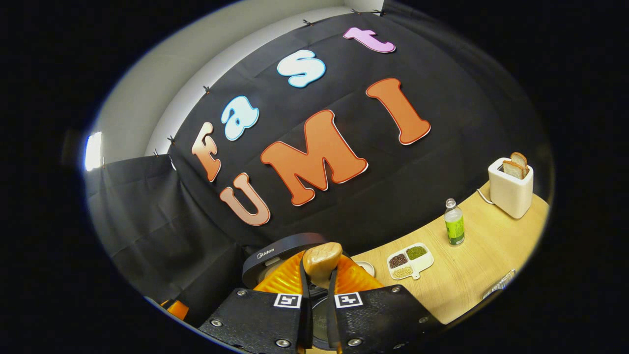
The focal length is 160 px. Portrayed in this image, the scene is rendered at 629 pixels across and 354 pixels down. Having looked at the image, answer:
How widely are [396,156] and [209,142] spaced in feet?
3.187

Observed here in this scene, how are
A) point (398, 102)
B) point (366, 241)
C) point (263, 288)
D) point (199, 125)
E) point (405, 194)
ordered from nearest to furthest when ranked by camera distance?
1. point (263, 288)
2. point (398, 102)
3. point (405, 194)
4. point (366, 241)
5. point (199, 125)

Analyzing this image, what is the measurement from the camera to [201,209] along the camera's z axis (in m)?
0.926

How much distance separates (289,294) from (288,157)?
60.5cm

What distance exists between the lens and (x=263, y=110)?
61.2 centimetres

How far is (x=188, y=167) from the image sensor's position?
85.9 centimetres

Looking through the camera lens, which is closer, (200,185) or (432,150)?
(432,150)

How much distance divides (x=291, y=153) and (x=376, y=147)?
13.15 inches

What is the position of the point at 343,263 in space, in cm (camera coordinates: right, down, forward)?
(2.1, 7.2, 10.4)

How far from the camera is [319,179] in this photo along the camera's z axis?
2.058ft

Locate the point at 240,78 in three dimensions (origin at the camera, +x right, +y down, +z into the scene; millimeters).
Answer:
(-400, -612, 595)

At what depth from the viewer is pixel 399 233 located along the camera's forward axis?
0.613 m

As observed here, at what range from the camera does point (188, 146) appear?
80.0 cm

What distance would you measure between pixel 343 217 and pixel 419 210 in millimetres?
347

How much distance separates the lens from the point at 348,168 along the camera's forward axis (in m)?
0.593

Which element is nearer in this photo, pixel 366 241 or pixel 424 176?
pixel 424 176

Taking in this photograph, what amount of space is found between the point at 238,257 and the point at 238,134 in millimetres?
937

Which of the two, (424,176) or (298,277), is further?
(424,176)

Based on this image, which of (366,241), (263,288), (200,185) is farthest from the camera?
(200,185)

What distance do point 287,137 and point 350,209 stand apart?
1.387 ft

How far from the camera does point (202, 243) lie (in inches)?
30.54

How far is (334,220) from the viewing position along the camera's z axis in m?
0.658

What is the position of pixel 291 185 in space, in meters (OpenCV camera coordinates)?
(-0.103, 0.024, 0.662)
